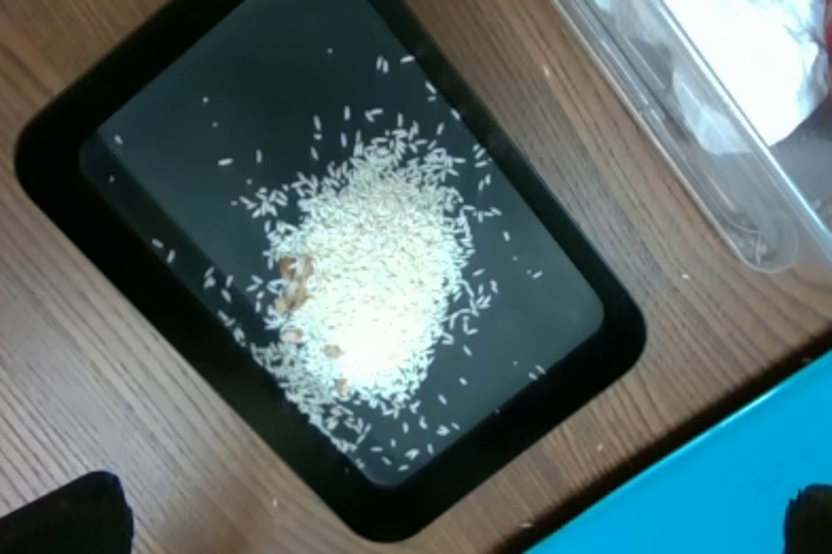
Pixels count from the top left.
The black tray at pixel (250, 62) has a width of 206 millimetres.
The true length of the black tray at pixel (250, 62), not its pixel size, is 296 millimetres.
